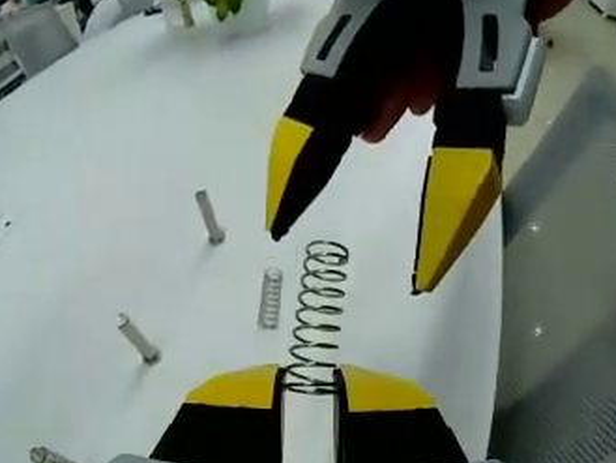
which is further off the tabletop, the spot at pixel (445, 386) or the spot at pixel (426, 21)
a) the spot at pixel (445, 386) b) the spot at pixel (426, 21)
b
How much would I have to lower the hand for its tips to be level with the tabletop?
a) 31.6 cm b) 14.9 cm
b
